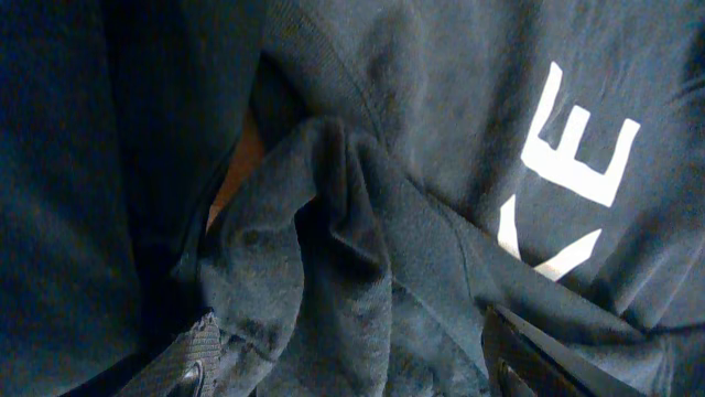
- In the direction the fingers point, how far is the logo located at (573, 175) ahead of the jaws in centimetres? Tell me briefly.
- 10.7 cm ahead.
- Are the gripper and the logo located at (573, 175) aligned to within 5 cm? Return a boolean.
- false
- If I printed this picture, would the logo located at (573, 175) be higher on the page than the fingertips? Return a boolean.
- True.
